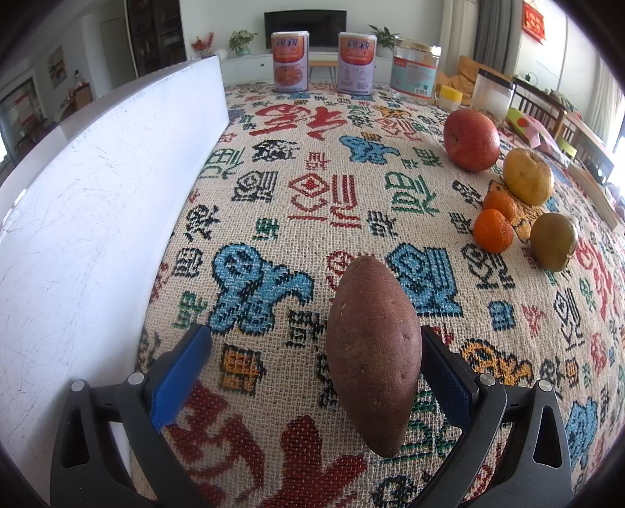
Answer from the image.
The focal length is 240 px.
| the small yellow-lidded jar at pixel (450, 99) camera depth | 0.328 meters |
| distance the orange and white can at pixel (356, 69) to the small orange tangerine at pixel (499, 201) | 0.319 meters |
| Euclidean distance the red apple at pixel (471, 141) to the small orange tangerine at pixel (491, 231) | 0.106 meters |
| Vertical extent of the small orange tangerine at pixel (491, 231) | 0.026 meters |
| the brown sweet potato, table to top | 0.038 meters |
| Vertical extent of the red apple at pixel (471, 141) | 0.061 meters |
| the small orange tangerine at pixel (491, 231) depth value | 0.129 meters |
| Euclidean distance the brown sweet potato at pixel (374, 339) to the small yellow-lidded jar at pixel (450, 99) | 0.486 meters |
